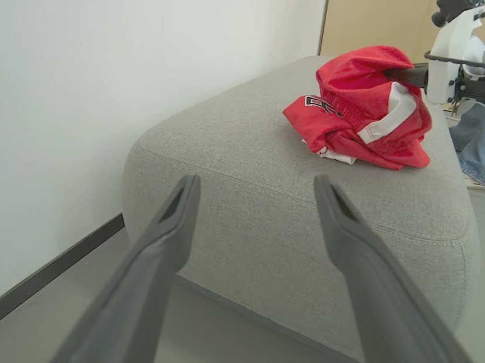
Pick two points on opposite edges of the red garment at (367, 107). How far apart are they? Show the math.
True span: about 19.2 cm
Edge pixels: (287, 107), (426, 107)
Span in the image = 426 - 287 = 139 px
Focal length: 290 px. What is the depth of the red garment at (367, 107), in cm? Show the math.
Distance from the camera = focal length * true span / span in the image = 290 * 19.2 / 139 = 40.1 cm
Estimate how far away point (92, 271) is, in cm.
67.2
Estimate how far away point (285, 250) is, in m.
0.40
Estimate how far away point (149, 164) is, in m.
0.48
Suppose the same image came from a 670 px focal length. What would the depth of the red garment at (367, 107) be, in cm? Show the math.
Distance from the camera = focal length * true span / span in the image = 670 * 19.2 / 139 = 92.5 cm
